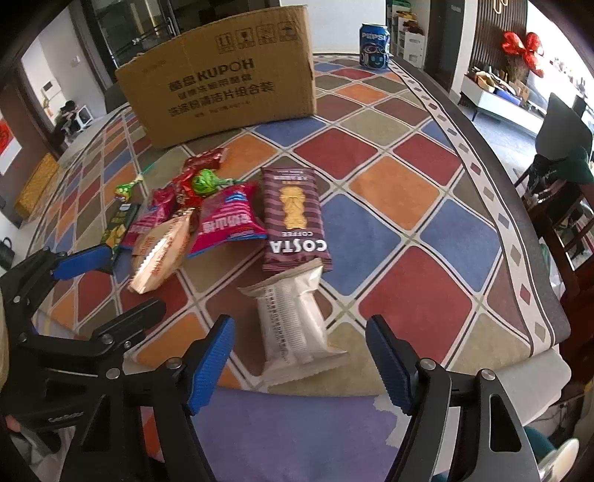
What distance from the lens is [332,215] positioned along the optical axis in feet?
0.58

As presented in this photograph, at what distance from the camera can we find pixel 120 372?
6.7cm

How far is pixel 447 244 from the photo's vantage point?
0.503 ft

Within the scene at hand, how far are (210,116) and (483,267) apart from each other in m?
0.33

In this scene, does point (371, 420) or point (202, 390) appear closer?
point (202, 390)

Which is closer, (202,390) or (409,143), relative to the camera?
(202,390)

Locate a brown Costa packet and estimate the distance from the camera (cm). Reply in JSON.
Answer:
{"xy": [293, 215], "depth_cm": 16.0}

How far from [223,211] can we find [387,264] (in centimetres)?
11.9

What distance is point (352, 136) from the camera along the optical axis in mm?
225

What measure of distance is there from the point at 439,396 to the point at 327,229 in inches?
5.44

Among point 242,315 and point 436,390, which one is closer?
point 436,390

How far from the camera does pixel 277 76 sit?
191 millimetres

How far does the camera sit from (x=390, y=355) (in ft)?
0.26

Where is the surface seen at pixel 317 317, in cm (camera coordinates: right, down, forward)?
(0.9, 3.2, 11.6)

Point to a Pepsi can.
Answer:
[375, 44]

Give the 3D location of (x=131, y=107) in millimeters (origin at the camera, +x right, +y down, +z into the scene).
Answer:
(-212, -187, 183)

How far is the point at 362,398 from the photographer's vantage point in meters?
0.12

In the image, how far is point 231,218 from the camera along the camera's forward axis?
5.86 inches

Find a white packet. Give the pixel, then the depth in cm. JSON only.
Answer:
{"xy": [293, 318], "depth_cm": 11.2}

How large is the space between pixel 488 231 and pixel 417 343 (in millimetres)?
126

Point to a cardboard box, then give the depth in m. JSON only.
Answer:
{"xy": [222, 74], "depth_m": 0.180}
